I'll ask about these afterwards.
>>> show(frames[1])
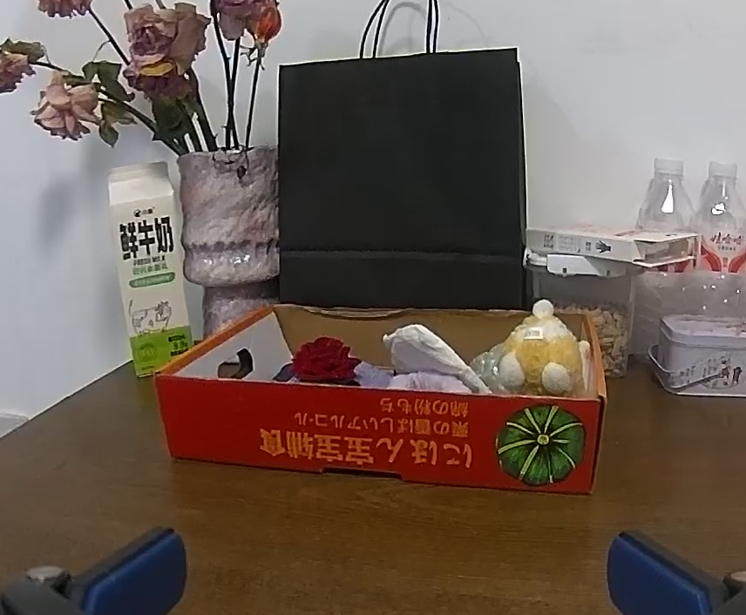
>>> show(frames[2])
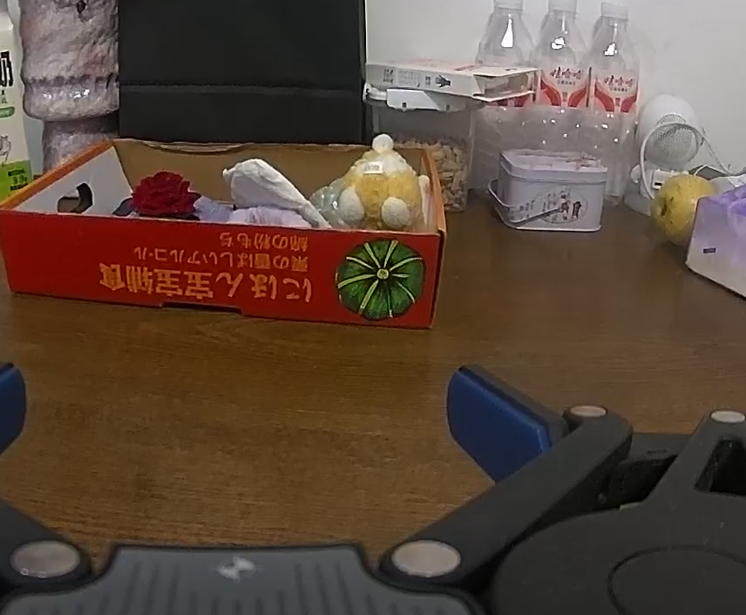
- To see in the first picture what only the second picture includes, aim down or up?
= down
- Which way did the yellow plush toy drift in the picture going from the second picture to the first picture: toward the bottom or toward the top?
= toward the bottom
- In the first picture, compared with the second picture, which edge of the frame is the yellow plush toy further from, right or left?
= left
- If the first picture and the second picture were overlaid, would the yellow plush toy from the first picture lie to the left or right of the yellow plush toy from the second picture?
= right
